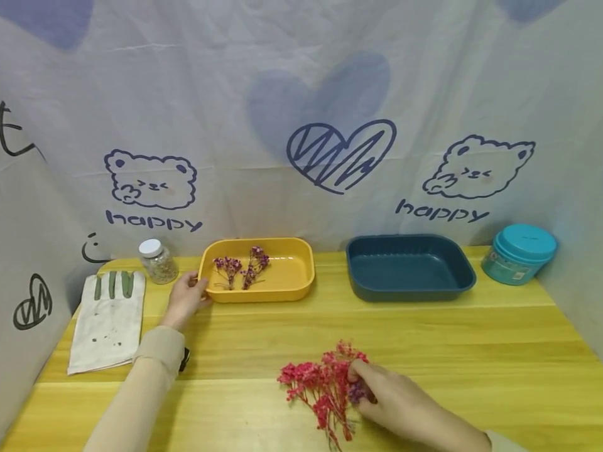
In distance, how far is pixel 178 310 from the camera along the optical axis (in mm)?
531

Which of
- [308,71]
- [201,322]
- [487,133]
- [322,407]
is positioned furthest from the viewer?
[201,322]

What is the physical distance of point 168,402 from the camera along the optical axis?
521 mm

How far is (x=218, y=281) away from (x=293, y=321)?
200mm

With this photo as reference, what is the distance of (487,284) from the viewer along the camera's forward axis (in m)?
0.72

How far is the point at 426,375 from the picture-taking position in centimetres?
57.6

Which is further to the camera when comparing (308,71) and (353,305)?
(353,305)

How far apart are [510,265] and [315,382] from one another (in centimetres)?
47.4

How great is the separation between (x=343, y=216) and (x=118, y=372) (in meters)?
0.56

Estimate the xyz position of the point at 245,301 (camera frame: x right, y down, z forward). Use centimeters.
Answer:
(-12.1, 18.0, 66.8)

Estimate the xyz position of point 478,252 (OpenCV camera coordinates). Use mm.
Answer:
(426, 73, 805)

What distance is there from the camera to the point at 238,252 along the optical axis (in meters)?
0.79

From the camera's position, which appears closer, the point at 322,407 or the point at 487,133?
the point at 322,407

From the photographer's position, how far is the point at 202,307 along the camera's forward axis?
0.66 meters

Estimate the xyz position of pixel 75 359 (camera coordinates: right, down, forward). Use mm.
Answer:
(-428, 281, 564)

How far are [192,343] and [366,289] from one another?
36.9 cm

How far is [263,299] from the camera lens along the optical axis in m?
0.67

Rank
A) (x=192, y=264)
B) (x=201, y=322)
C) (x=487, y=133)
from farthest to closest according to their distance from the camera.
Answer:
(x=192, y=264)
(x=201, y=322)
(x=487, y=133)

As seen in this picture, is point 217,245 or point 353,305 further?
point 217,245

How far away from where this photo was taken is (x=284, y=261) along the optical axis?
76.3 centimetres

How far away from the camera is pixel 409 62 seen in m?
0.47

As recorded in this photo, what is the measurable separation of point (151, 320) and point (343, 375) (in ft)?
1.32

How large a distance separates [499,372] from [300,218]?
0.47m
